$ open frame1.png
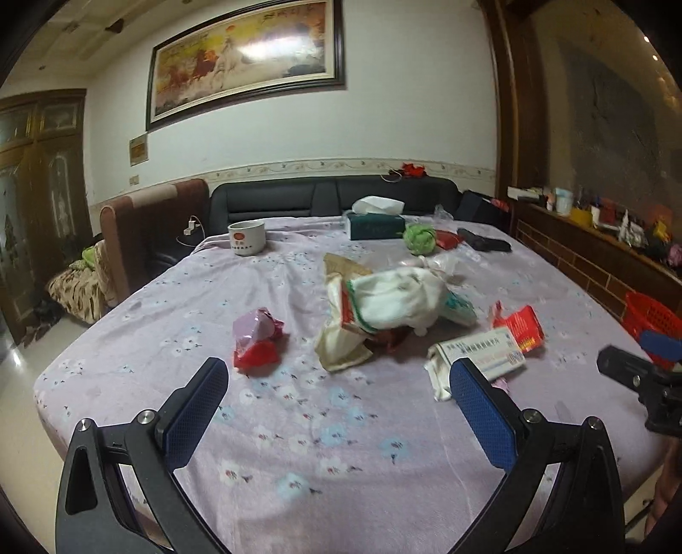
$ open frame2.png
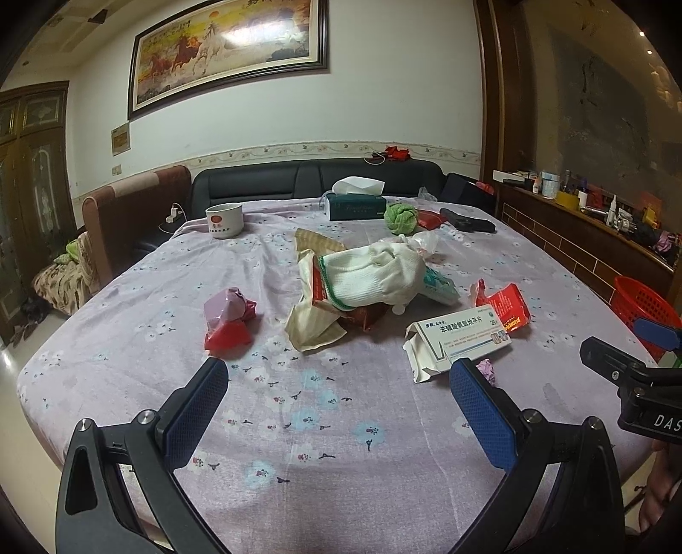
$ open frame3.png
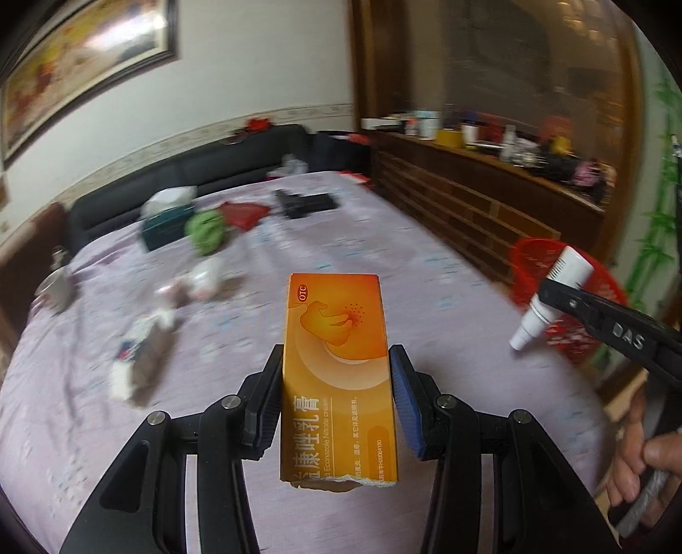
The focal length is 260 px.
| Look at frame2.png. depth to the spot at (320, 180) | 5 ft |
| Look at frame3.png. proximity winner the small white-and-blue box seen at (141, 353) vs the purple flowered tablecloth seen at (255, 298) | The small white-and-blue box |
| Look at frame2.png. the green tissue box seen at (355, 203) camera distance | 2 ft |
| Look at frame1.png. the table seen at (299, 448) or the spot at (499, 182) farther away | The spot at (499, 182) |
